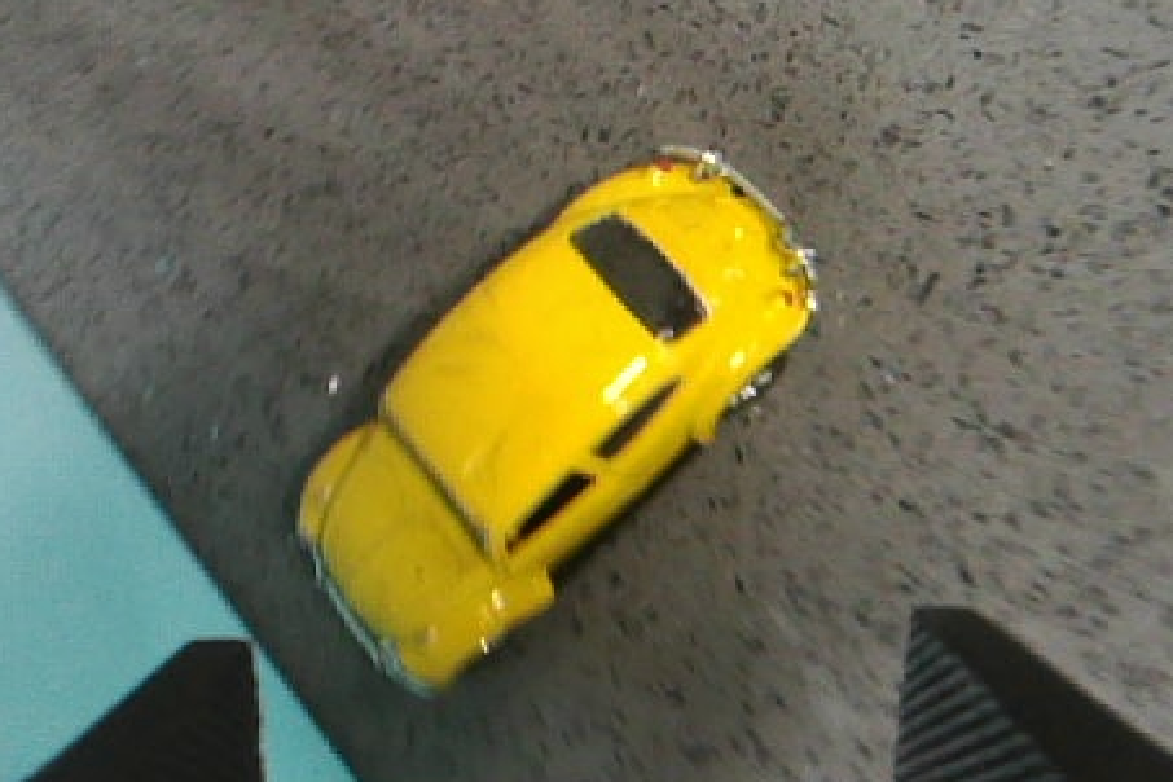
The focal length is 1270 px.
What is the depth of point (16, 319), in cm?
28.2
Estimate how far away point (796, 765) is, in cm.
22.6
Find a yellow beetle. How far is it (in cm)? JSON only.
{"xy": [596, 358], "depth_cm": 20.9}
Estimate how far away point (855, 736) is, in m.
0.22
